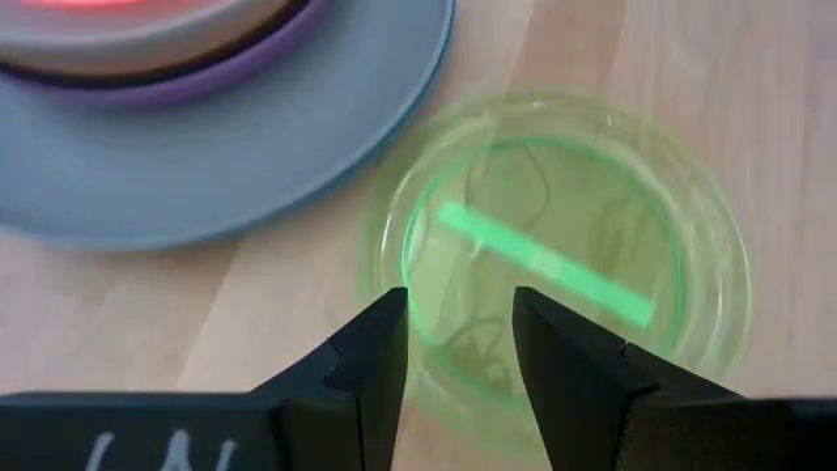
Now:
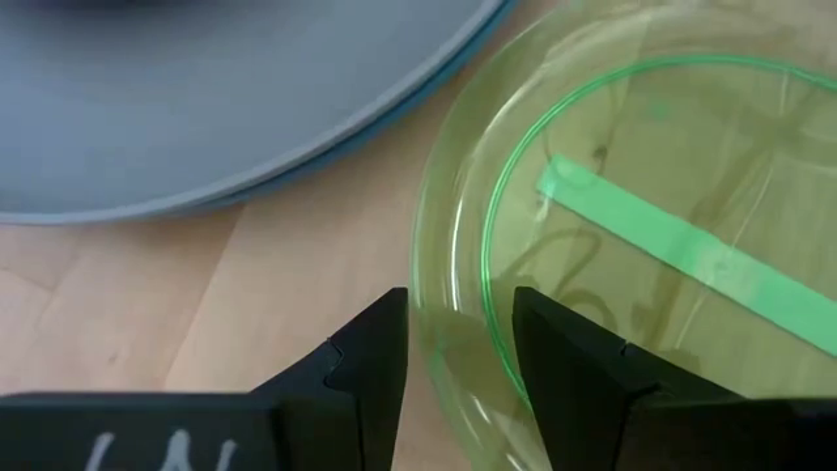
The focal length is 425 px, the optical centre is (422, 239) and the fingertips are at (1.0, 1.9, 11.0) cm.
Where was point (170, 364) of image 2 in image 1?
[183, 365]
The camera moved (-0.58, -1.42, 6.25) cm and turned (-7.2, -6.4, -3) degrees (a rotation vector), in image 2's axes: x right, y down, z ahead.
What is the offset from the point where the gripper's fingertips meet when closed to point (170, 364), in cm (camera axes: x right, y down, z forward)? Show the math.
In image 1: (183, 365)
Lens distortion: small
Corrected for the turn = (183, 365) rotated by (7.2, 6.4, 3) degrees = (243, 293)
Shift in x = 243 - 170 = 73 px
Pixels from centre = 243 - 422 = -179 px
Depth = (focal length * move right - pixels from centre * move ahead) / shift = (425 * (-0.58) - (-179) * 6.25) / 73 = (-246.5 - (-1118.75)) / 73 = 872.25 / 73 = 11.9 cm
Right of the camera = (x - centre x) * depth / focal length = (170 - 422) * 11.9 / 425 = -7.1 cm
Down from the camera = (y - centre y) * depth / focal length = (364 - 239) * 11.9 / 425 = 3.5 cm
Offset = (right, down, depth) - fingertips = (-7.1, 3.5, 11.9) - (1.0, 1.9, 11.0) = (-8.1, 1.6, 0.9) cm
Is that point where the fingertips would close? no
